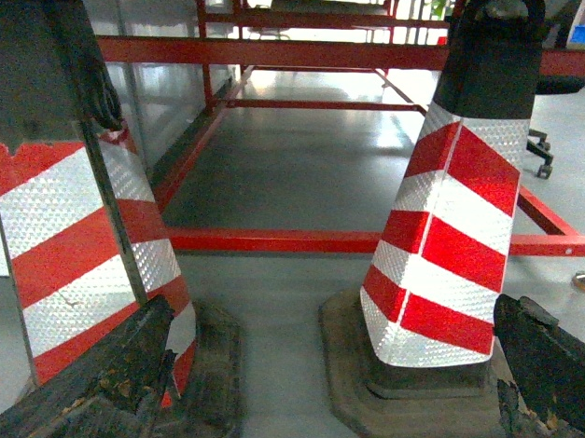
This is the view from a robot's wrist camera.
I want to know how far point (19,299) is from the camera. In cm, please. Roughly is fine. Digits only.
46
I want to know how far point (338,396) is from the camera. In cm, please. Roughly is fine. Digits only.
65
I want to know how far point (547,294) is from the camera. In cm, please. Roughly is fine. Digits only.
95
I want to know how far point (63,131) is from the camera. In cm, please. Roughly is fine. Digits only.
39
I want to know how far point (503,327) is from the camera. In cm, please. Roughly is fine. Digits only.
11
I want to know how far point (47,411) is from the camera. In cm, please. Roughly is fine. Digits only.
6
